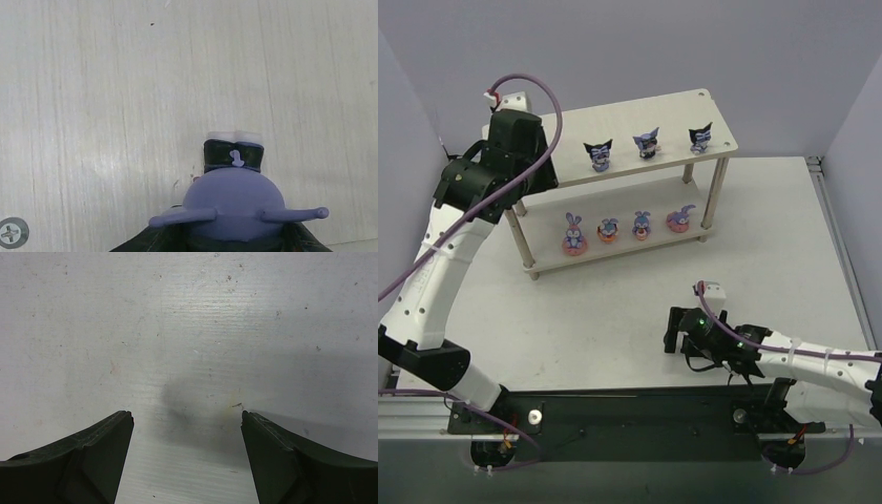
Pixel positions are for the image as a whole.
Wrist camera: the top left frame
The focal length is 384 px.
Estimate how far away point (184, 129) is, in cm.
16.0
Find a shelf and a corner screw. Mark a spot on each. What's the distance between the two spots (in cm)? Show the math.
Shelf: pixel (228, 53), depth ≈ 16.6 cm
Corner screw: pixel (12, 232), depth ≈ 14.5 cm
Difference across the image ≈ 11.1 cm
Depth difference = 16.6 - 14.5 = 2.1 cm
Total distance = √(difference across the image² + depth difference²) = √(11.1² + 2.1²) = 11.3 cm
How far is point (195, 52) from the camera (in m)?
0.164
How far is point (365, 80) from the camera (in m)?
0.174
